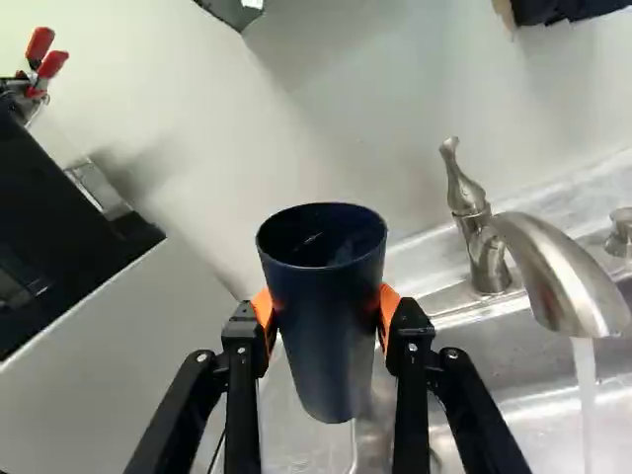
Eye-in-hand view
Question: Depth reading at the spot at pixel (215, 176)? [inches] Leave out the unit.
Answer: 17.8

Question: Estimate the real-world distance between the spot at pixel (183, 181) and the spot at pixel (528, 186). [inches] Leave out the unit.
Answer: 25.1

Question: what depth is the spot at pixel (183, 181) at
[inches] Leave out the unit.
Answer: 18.2

